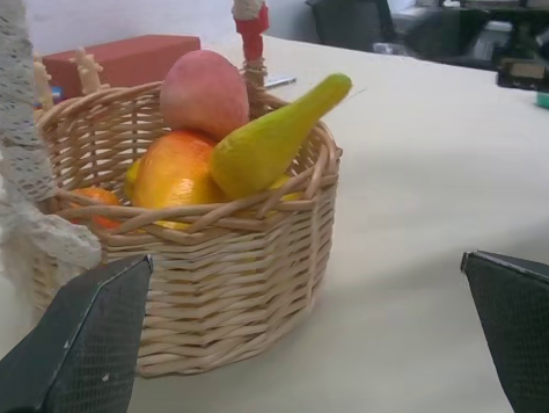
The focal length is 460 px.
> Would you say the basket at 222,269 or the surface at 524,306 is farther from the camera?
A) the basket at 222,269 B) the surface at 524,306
A)
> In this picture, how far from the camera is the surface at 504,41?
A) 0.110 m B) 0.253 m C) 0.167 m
B)
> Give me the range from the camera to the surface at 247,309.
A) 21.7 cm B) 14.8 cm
A)
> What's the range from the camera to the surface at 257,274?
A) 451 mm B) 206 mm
B)
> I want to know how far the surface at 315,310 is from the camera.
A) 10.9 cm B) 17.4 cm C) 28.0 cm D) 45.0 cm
C)
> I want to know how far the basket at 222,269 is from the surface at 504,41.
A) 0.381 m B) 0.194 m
B)
